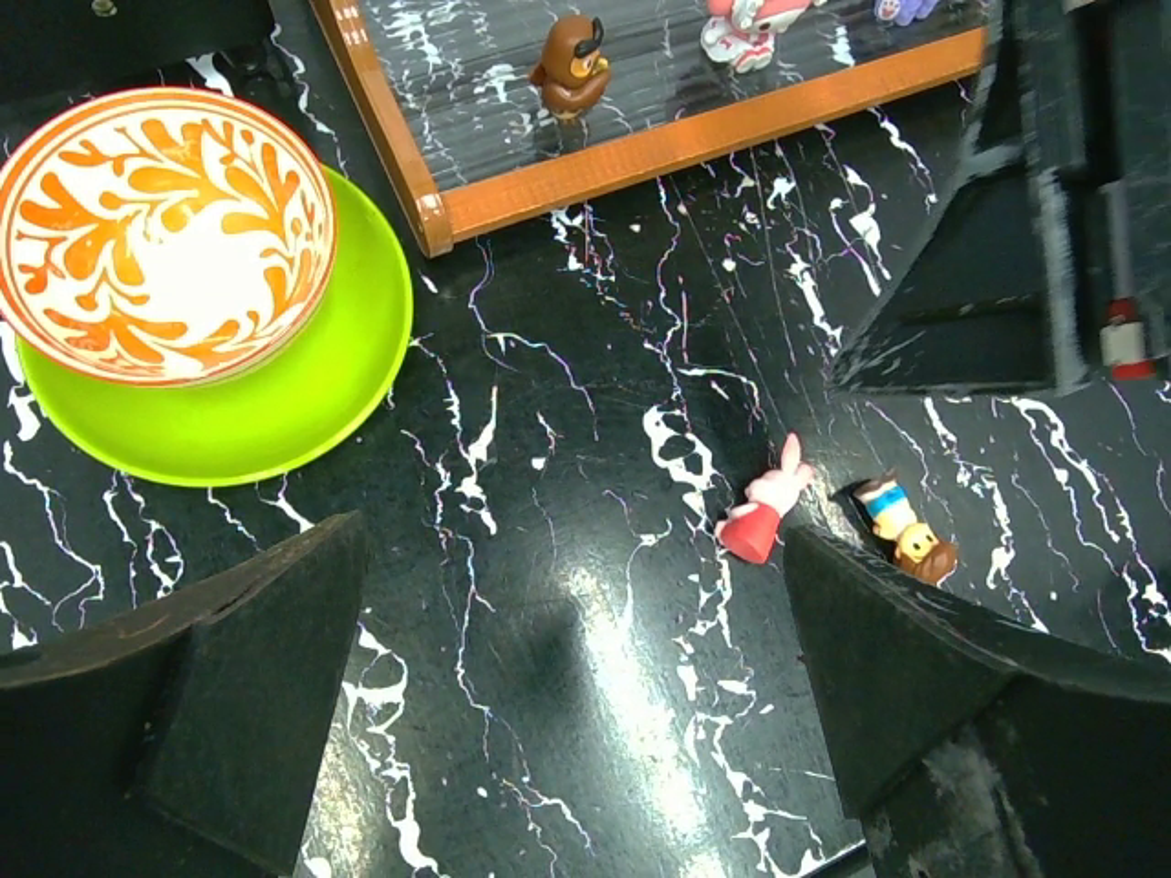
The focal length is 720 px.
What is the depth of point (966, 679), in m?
0.081
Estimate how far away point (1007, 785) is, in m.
0.074
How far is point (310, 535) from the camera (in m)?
0.127
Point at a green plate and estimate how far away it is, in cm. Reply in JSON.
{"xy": [258, 425], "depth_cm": 29.1}
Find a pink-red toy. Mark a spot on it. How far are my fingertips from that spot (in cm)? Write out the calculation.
Where the fingertips would meet: pixel (578, 538), depth ~ 14.9 cm
Pink-red toy: pixel (751, 529), depth ~ 29.5 cm
Ahead = object depth - fingertip depth = 29.5 - 14.9 = 14.6 cm
Right of the fingertips ~ 6.9 cm
Down from the fingertips ~ 1.5 cm
Distance = sqrt(ahead**2 + right**2 + down**2) = sqrt(14.6**2 + 6.9**2 + 1.5**2) = 16.2 cm
